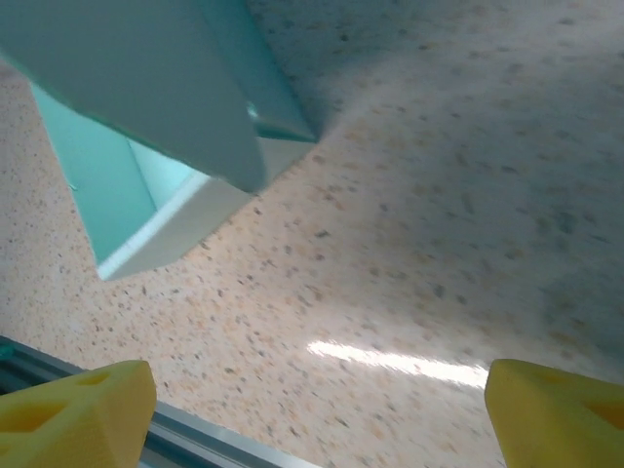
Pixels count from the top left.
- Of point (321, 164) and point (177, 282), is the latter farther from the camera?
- Yes.
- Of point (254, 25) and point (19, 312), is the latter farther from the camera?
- Yes.
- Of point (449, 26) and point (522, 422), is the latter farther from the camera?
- No.
